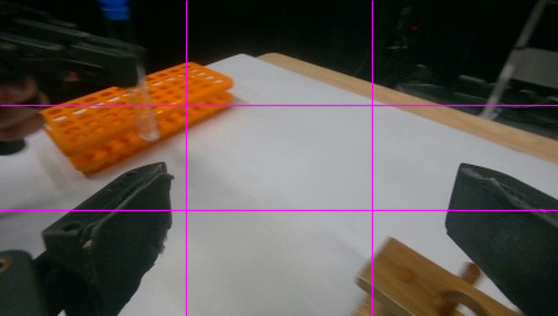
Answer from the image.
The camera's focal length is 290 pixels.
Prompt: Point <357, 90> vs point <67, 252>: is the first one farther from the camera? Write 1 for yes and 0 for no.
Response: 1

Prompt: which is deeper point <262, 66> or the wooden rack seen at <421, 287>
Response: Point <262, 66>.

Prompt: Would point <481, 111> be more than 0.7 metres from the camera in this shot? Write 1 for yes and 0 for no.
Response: 1

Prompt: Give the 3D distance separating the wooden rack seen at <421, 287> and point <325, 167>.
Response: Around 0.211 metres.

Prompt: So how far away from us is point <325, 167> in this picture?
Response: Around 0.345 metres.

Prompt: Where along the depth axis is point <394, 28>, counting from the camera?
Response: Around 1.800 metres.

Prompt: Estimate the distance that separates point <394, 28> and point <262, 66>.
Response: Around 1.554 metres.

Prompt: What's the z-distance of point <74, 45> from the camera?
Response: Around 0.184 metres.

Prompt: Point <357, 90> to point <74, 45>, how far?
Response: Around 0.460 metres.

